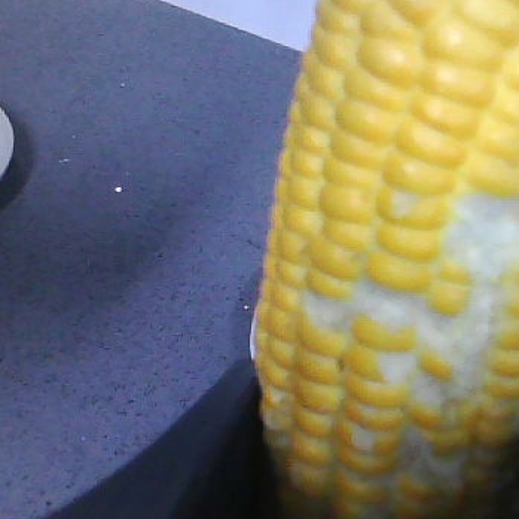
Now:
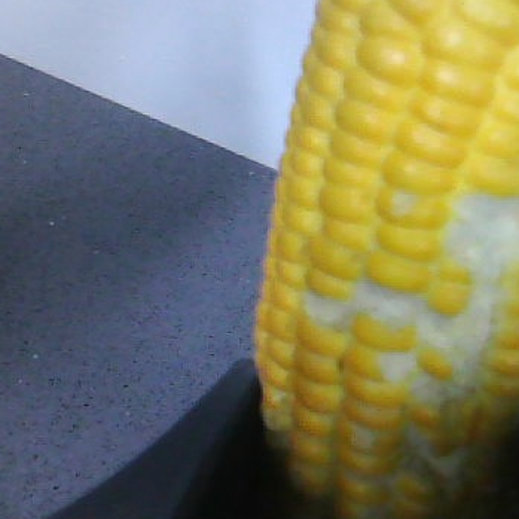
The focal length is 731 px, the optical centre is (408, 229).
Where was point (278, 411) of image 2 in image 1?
moved
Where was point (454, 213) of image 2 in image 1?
moved
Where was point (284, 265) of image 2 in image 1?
moved
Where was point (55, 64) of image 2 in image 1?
out of view
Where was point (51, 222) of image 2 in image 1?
[122, 84]
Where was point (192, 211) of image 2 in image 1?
[234, 78]
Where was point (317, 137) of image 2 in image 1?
moved
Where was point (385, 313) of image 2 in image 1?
moved
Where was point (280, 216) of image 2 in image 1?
moved
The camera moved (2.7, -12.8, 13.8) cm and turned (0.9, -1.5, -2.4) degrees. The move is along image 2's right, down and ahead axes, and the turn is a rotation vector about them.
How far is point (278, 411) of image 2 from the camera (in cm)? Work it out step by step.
In image 1: it moved, so can't triangulate
Depth by eye ≈ 10.2 cm
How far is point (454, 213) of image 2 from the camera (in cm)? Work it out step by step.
In image 1: it moved, so can't triangulate
Depth by eye ≈ 8.8 cm
